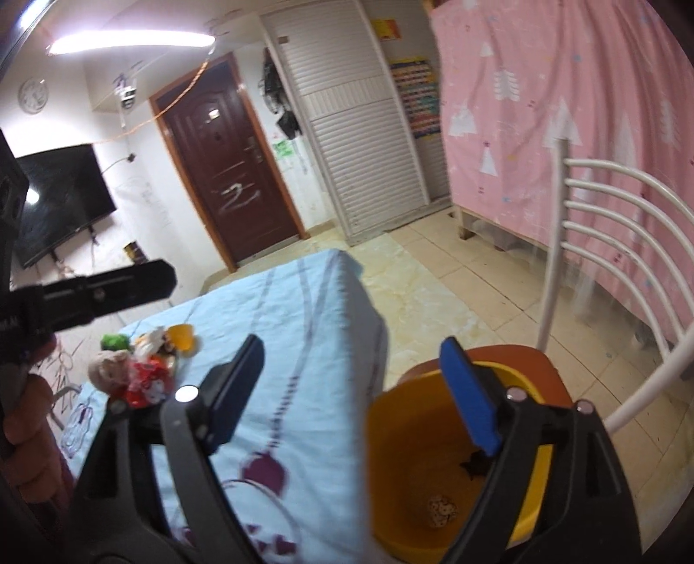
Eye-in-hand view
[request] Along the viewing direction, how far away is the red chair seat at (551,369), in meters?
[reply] 0.413 meters
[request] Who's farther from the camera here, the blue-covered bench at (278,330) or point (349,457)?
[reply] the blue-covered bench at (278,330)
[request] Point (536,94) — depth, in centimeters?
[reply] 72.1 centimeters
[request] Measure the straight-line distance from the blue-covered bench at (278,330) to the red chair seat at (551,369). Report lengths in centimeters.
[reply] 53.0 centimeters
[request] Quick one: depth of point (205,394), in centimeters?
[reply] 7.2 centimeters
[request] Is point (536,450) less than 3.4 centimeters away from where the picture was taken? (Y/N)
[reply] N
